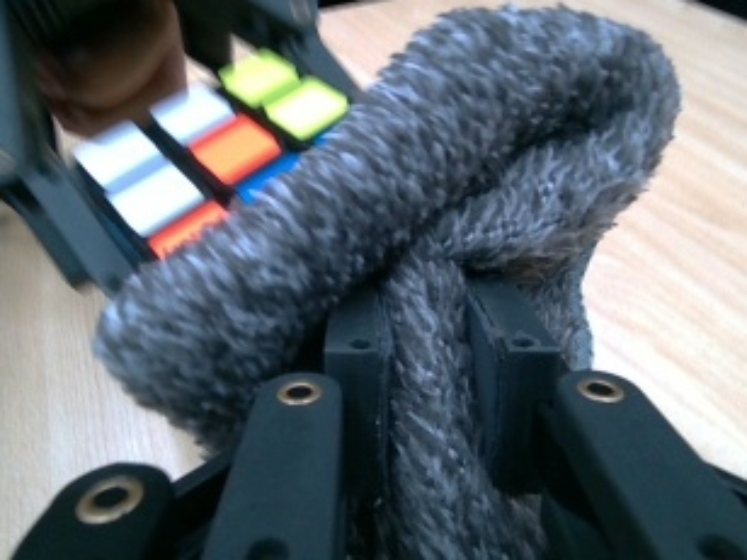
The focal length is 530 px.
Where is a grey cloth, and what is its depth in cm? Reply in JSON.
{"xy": [430, 170], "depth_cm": 8.1}
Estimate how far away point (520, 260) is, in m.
0.090
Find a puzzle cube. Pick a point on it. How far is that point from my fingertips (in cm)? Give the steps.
Where the fingertips would meet: pixel (413, 309), depth ≈ 11.2 cm
Puzzle cube: pixel (212, 149), depth ≈ 11.2 cm
Forward = object depth - fingertip depth = 11.2 - 11.2 = 0.0 cm
Right of the fingertips ≈ -4.3 cm
Down from the fingertips ≈ -3.4 cm
Straight-line distance = √(forward² + right² + down²) = √(0.0² + (-4.3)² + (-3.4)²) = 5.5 cm
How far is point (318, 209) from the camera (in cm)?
7.7
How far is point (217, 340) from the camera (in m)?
0.074
